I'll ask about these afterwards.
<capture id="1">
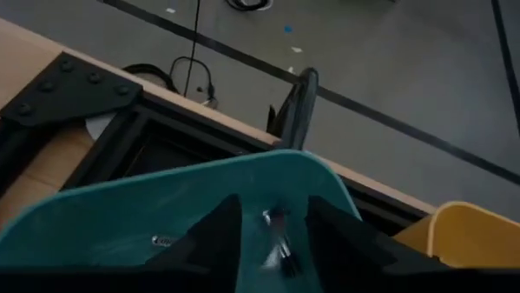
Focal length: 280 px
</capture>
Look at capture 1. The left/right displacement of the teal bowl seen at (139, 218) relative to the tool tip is 67 millimeters left.
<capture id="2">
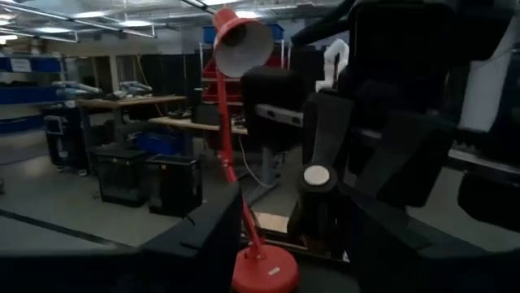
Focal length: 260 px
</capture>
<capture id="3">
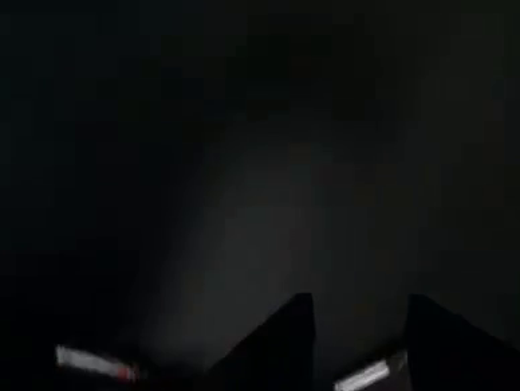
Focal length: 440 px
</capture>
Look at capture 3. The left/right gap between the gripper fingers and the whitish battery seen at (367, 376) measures 18 millimeters right.
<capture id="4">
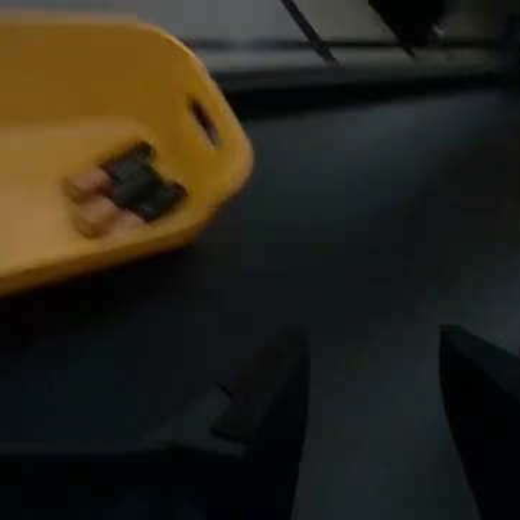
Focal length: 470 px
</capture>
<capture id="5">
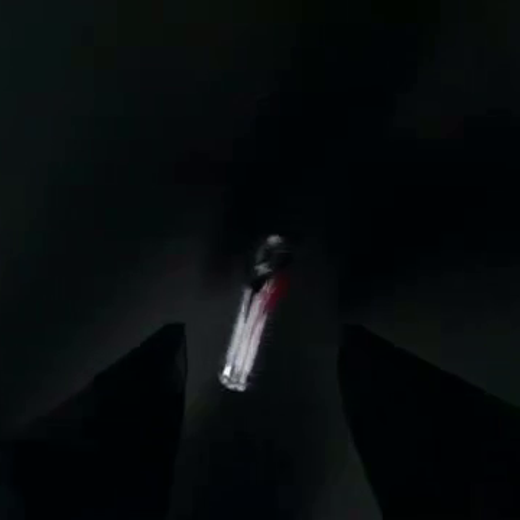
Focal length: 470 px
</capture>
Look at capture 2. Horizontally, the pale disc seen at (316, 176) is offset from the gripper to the right.
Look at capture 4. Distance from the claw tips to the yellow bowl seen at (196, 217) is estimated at 128 millimeters.
